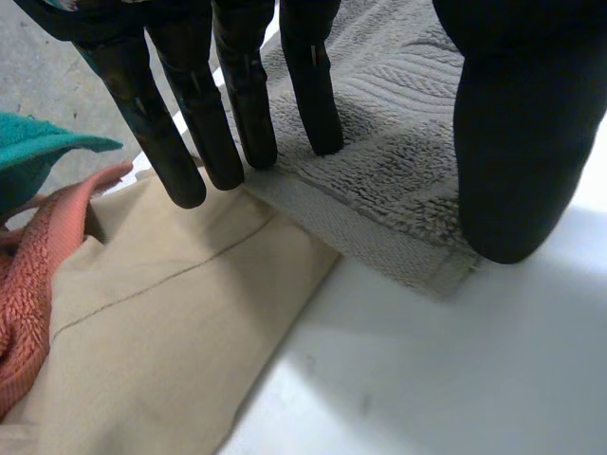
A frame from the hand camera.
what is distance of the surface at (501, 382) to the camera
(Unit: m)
Roughly 0.088 m
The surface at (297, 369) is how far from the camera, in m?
Roughly 0.117 m
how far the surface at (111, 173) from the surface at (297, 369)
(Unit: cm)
Roughly 20.2 cm
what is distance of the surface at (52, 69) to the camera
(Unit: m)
Roughly 0.518 m
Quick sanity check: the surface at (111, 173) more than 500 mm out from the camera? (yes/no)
No
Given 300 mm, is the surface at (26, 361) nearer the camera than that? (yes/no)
Yes
